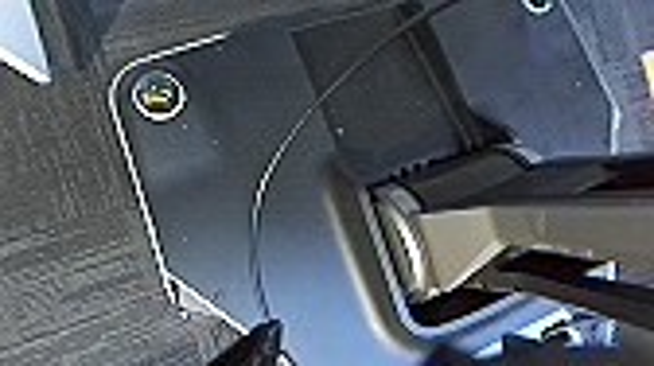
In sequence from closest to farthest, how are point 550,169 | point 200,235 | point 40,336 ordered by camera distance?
1. point 550,169
2. point 200,235
3. point 40,336

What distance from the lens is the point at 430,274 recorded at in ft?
1.069

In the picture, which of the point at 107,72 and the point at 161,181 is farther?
the point at 107,72

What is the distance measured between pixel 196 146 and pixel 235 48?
5.24 inches

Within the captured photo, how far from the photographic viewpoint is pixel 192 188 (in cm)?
39.5

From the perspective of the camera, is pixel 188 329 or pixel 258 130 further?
pixel 188 329

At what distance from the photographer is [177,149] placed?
1.305ft

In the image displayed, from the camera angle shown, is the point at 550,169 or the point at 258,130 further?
the point at 258,130

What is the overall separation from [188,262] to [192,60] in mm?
239

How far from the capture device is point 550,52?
515 mm

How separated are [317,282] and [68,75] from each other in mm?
613

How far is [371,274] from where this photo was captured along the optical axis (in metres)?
0.392

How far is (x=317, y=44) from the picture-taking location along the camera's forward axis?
0.496 meters

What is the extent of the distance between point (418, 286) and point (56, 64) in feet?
2.404

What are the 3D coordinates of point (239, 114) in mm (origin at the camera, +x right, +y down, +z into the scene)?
(-99, -93, 417)

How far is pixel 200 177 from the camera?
39.8cm

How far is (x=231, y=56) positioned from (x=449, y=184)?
29.8cm

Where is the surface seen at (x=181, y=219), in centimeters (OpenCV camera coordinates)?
(-15.7, 3.0, 38.8)

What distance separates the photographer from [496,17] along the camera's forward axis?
19.99 inches

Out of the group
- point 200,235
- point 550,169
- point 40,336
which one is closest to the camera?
point 550,169

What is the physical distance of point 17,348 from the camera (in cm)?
59.7

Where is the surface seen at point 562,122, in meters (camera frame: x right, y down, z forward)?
(0.345, -0.101, 0.499)

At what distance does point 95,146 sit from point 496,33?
701 millimetres
